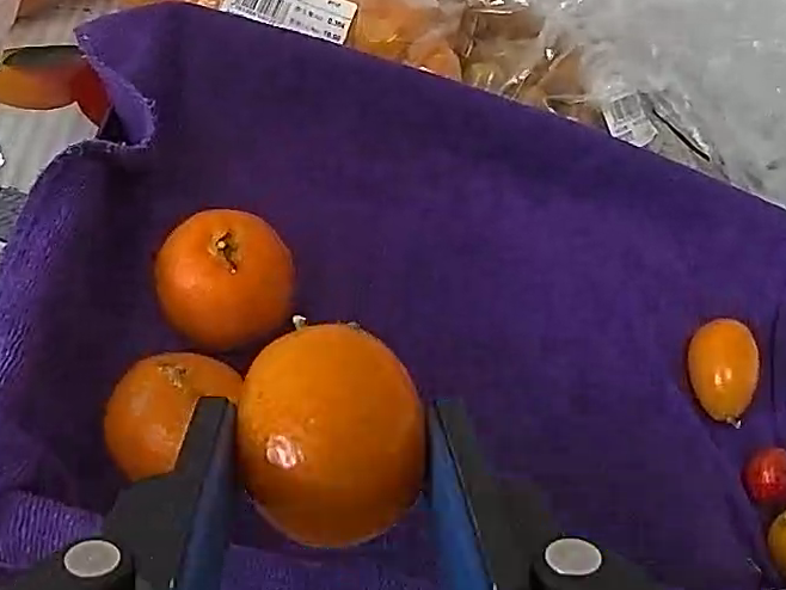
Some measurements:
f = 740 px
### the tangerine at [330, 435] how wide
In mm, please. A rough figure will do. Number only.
29

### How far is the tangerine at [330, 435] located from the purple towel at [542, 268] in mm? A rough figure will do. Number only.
205

